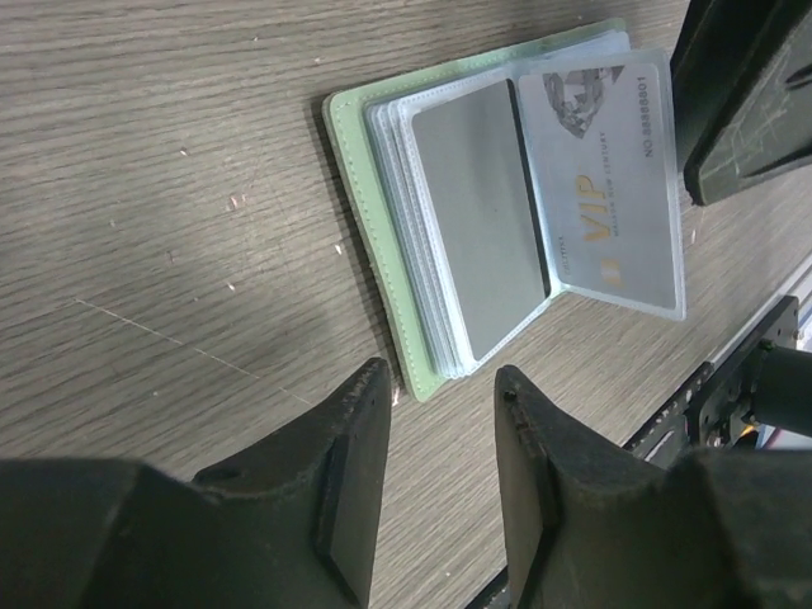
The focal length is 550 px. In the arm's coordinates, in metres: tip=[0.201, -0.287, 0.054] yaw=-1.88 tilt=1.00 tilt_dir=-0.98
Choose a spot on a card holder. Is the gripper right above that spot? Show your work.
Card holder: at (358, 192)
Where the gripper would land: (355, 349)
Error right in the image ≈ -0.004 m
Error up in the image ≈ 0.049 m
Image right, in the arm's axes = (cos(yaw), sin(yaw)) = (cos(-1.88), sin(-1.88)) = (-0.304, -0.953)
Image up, in the arm's axes = (-sin(yaw), cos(yaw)) = (0.953, -0.304)
Move = error right × image right + error up × image up = -0.004 × (-0.304, -0.953) + 0.049 × (0.953, -0.304) = (0.048, -0.011) m
Target = tip + move = (0.201, -0.287) + (0.048, -0.011) = (0.249, -0.298) m
Length of the move = √(0.048² + (-0.011)²) = 0.049 m
Lined up (within 0.02 m)? 0.049 ≥ 0.02, so no
